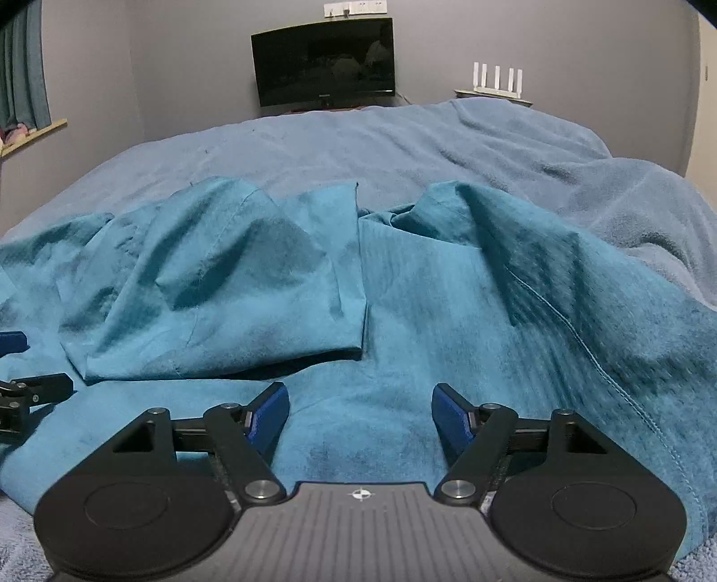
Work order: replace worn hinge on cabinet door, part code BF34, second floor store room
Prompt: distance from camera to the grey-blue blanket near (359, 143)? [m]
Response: approximately 0.64 metres

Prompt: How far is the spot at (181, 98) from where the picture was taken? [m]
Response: approximately 1.74 metres

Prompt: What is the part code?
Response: BF34

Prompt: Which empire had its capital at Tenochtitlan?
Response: The Aztec Empire

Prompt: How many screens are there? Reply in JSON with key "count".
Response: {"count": 1}

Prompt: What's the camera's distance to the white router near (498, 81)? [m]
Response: approximately 1.51 metres

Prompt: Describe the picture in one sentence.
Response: A black gripper faces a rumpled teal cloth lying on a grey-blue blanket, with a dark screen and a white device with upright antennas against a grey wall behind.

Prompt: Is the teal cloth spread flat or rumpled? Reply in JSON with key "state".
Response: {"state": "rumpled"}

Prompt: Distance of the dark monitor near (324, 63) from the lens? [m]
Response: approximately 1.49 metres

